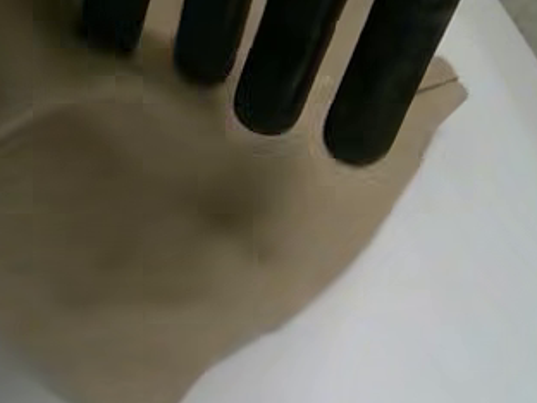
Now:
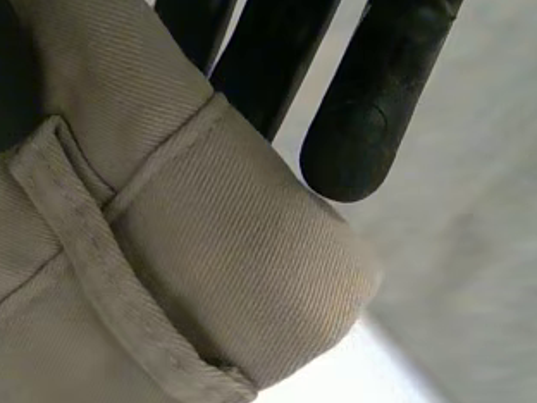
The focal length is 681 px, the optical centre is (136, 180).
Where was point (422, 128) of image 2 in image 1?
out of view
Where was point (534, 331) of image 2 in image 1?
out of view
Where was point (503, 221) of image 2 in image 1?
out of view
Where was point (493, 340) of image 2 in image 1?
out of view
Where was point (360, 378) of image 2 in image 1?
out of view
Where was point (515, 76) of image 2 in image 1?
out of view
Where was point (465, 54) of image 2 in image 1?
out of view
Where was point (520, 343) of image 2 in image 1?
out of view
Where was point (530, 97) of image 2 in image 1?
out of view
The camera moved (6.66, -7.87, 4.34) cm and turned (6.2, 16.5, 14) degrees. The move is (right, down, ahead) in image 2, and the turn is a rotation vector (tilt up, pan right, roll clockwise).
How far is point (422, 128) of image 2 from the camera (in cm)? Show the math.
Same point in image 1: out of view, so can't triangulate
Depth by eye ≈ 57.4 cm
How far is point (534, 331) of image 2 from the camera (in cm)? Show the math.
Same point in image 1: out of view, so can't triangulate
Depth by eye ≈ 50.8 cm
